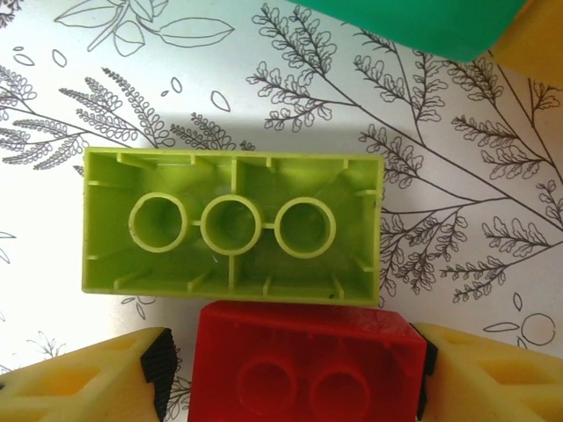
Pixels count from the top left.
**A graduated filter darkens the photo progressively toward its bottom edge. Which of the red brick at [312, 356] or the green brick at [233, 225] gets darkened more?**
The red brick

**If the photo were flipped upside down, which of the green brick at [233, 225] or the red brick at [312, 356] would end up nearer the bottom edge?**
The green brick

